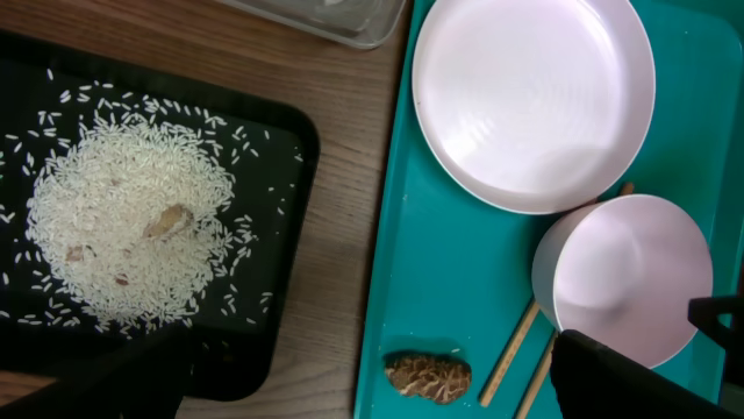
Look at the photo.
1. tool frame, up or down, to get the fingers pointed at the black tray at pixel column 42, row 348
Down.
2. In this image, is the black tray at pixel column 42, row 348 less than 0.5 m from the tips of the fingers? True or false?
True.
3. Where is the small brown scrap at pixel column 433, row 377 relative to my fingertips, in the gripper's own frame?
Right by 0.043 m; down by 0.150 m; forward by 0.116 m.
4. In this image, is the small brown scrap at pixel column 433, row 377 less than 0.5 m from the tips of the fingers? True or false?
True.
